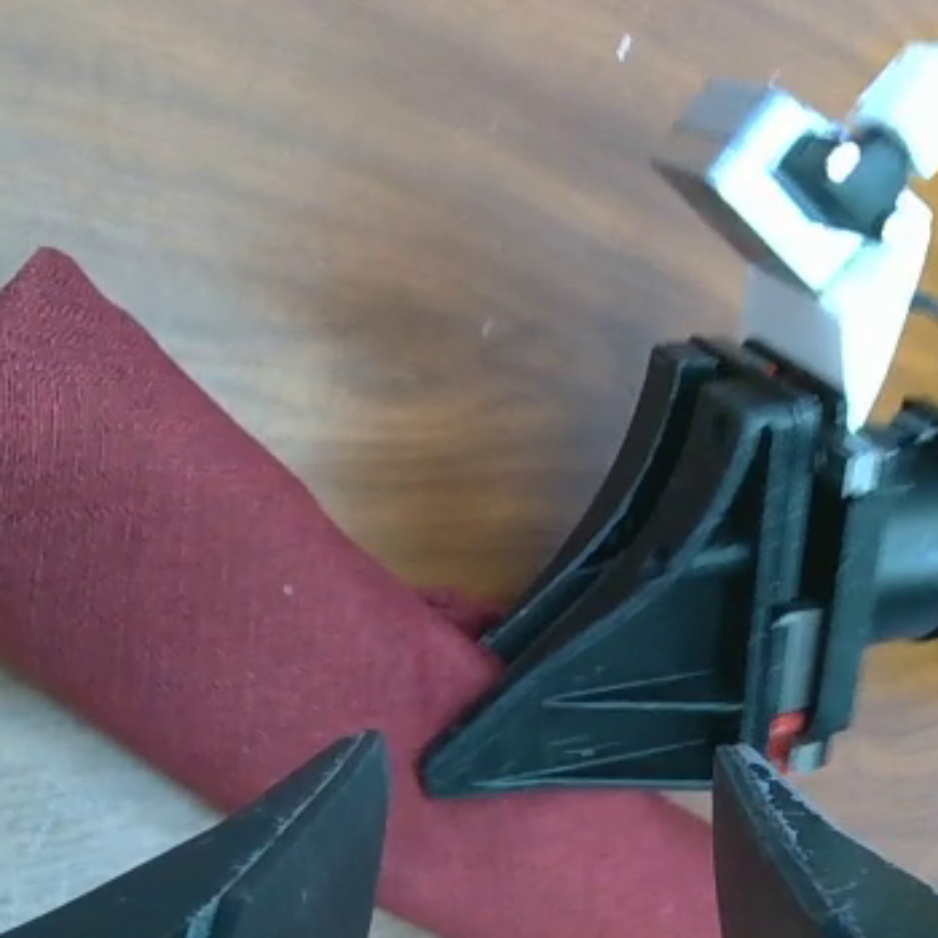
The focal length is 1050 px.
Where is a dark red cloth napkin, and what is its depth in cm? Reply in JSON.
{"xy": [167, 582], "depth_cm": 21.1}
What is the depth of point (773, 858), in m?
0.099
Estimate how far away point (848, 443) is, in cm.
22.2
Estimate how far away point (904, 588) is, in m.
0.254
